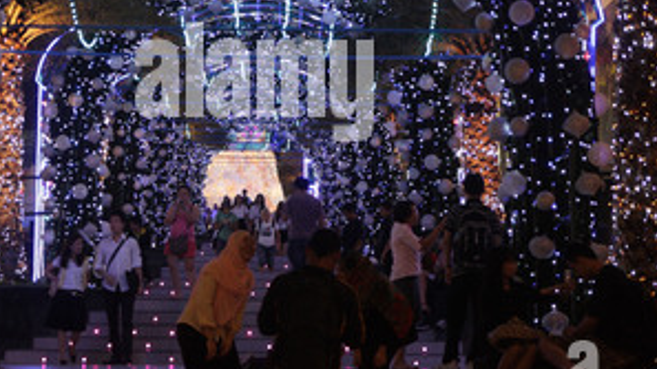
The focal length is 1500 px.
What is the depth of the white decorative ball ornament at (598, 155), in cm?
1388.3
